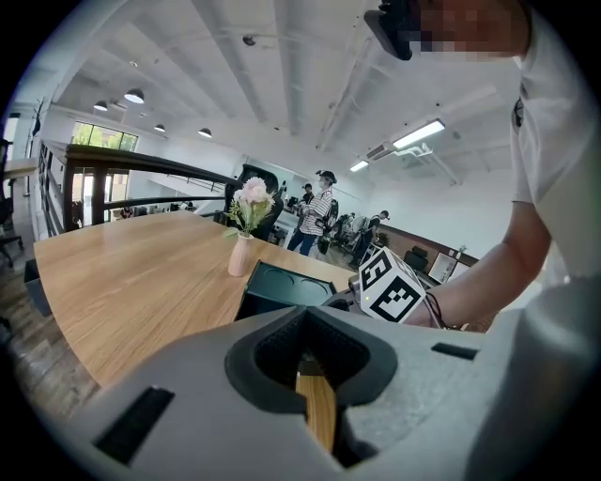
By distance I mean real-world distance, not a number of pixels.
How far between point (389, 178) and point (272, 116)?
15.742ft

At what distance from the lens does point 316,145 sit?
4.845m

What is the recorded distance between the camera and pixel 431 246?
2.458 metres

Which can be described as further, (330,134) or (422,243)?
(330,134)

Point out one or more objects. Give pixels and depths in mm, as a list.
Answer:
- box (281,287): 333 mm

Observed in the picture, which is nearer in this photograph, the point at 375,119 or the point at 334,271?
the point at 334,271

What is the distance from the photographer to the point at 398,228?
368.0 cm

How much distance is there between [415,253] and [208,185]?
7.276 m

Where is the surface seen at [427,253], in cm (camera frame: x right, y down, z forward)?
(274.1, 31.8, 250.3)

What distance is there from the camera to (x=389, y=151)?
2.511m

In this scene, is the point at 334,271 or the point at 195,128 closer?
the point at 334,271

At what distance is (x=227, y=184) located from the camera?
1.024 metres

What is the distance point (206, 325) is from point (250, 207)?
0.321 meters

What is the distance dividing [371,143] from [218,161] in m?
5.568

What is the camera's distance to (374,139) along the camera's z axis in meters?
3.179

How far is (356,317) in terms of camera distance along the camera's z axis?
8.1 centimetres

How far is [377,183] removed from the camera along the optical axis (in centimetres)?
521.4

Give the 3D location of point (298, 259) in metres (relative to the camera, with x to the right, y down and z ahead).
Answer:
(-0.022, 0.109, 0.722)
